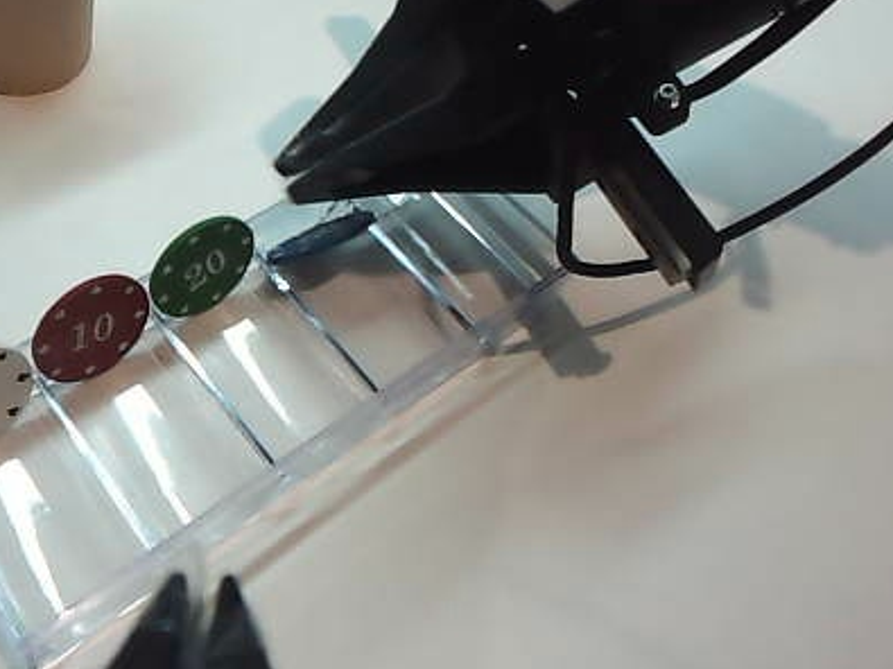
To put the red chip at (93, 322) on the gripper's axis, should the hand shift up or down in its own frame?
Down

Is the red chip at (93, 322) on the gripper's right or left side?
Left

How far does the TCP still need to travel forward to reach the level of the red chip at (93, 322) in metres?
0.181 m

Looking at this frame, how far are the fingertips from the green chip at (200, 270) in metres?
0.225 m

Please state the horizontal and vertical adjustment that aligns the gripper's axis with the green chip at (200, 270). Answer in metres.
Left by 0.023 m and down by 0.092 m

